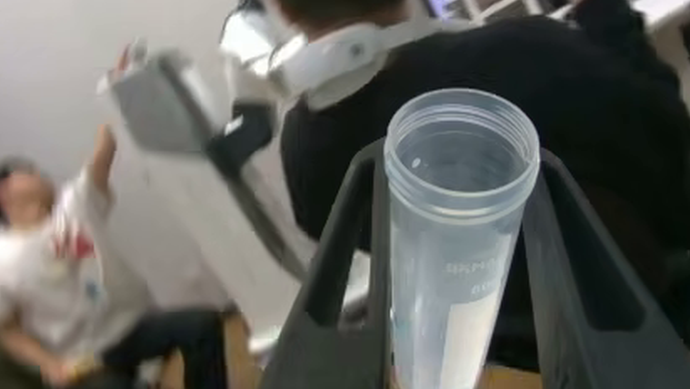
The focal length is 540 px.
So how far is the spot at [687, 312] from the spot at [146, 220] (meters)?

about 2.943m

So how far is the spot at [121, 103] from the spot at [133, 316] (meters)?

about 0.829m

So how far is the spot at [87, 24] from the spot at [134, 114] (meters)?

about 1.472m

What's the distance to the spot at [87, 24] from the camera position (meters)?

about 2.909m

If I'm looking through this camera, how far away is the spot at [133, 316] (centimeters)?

about 211.8cm

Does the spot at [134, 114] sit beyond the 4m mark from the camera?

no

